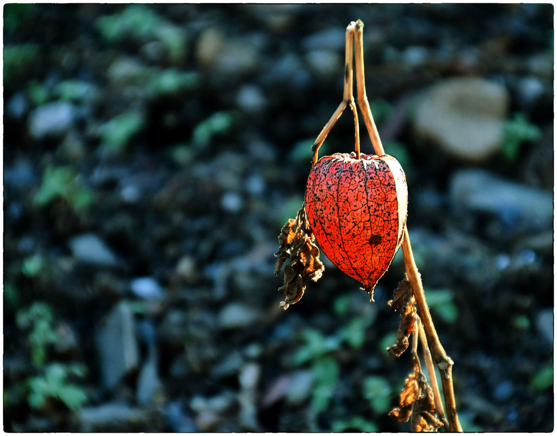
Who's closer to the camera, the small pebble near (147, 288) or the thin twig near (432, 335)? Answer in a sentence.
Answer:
It's the thin twig.
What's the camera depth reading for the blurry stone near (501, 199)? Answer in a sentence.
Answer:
It's roughly 518 mm from the lens.
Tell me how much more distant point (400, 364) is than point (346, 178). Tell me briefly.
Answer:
Something like 214 mm.
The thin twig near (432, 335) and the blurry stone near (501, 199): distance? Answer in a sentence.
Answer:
That's roughly 249 mm.
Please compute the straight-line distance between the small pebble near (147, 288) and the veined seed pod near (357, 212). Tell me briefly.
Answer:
Roughly 274 mm.
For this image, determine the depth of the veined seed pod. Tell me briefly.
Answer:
Approximately 273 mm.
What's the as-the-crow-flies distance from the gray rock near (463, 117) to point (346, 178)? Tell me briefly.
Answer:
Roughly 285 mm.
